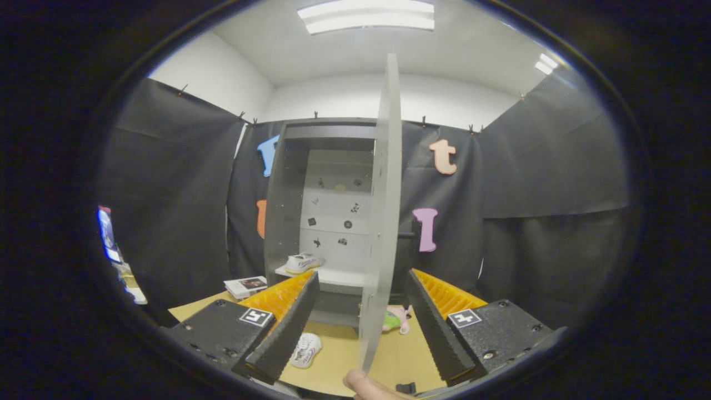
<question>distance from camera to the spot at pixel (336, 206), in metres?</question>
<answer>Around 0.836 m.</answer>
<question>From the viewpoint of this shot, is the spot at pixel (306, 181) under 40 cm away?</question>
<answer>No.</answer>
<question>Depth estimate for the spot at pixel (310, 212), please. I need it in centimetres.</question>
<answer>Around 84.1 cm.</answer>
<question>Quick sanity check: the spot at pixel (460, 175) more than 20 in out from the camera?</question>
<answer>Yes.</answer>
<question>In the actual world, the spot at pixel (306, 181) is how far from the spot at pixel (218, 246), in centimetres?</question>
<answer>Around 86.6 cm.</answer>
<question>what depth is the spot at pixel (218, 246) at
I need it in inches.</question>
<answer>Around 35.4 in.</answer>
